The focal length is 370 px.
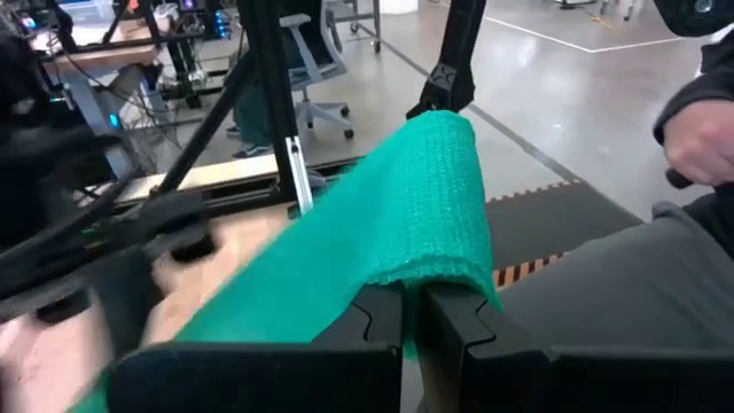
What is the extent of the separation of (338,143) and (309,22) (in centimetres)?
74.6

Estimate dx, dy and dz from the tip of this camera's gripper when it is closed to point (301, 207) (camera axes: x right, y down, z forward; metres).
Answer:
(-0.109, -0.023, 0.431)

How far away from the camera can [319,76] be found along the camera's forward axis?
2122mm

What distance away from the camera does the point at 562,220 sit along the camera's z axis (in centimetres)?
169.1

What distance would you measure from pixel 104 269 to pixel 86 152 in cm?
9.0

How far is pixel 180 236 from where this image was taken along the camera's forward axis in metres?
0.196

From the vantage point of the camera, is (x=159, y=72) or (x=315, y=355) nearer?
(x=315, y=355)

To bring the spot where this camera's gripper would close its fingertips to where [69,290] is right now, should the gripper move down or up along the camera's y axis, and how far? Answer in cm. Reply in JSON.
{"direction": "down", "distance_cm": 2.1}

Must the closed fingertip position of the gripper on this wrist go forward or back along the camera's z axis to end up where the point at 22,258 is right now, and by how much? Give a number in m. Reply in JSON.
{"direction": "forward", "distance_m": 0.061}

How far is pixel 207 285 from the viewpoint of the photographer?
0.470 metres

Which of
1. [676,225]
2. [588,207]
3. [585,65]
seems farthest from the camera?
[585,65]

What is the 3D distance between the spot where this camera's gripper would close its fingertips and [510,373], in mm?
66

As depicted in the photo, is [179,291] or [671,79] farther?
[671,79]

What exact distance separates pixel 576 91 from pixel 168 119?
3234mm

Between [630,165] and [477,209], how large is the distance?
244.7 centimetres

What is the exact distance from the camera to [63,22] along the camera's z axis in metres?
1.648

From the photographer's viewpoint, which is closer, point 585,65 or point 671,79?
point 671,79

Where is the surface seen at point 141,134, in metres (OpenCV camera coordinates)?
(-1.565, -0.513, 2.531)

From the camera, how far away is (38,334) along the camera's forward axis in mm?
423

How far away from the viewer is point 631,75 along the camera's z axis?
3197 millimetres

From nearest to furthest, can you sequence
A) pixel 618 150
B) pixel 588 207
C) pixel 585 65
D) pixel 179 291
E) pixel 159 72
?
pixel 179 291, pixel 588 207, pixel 618 150, pixel 159 72, pixel 585 65

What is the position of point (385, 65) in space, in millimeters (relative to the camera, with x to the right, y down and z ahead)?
(165, -1428, 3687)

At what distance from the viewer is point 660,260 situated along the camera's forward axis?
0.511m

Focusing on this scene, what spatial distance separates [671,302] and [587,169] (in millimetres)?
1809

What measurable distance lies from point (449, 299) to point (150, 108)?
3187 mm

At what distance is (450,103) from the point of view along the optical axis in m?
0.575

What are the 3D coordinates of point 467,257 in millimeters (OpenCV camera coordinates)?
(23, 11, 87)
